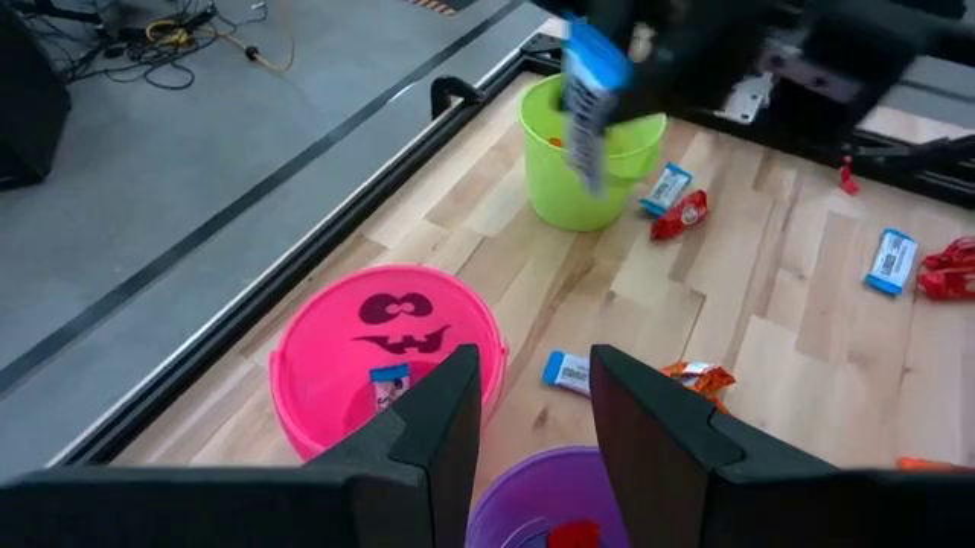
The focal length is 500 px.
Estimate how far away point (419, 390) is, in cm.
8.0
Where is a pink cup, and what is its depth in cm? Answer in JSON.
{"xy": [393, 314], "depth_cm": 39.6}
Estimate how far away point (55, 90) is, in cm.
210.1
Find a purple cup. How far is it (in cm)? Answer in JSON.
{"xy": [553, 492], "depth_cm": 30.7}
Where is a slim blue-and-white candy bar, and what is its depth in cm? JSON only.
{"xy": [888, 274], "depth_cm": 50.3}
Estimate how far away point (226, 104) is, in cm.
219.6
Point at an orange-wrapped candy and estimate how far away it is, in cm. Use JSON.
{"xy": [703, 375], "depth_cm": 40.4}
